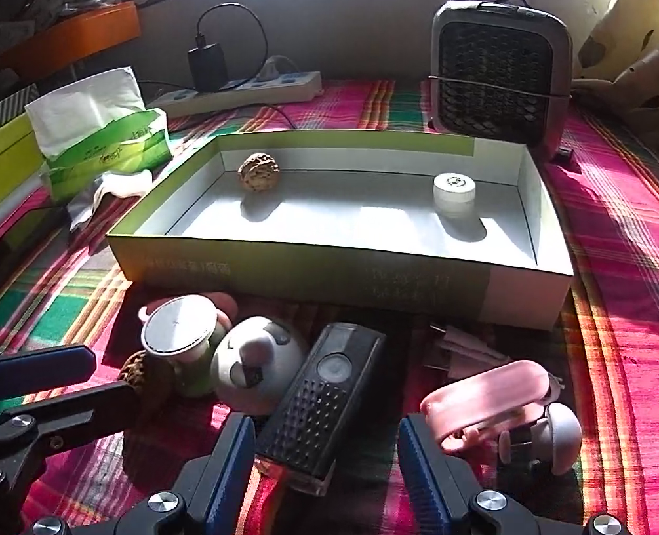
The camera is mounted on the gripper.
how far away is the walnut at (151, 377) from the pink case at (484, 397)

5.0 in

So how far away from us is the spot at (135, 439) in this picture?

5.8 in

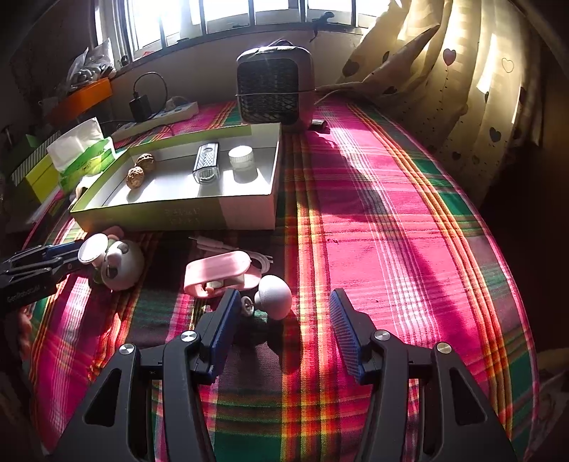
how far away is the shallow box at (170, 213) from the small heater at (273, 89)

8.4 in

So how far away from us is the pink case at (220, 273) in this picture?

4.8 in

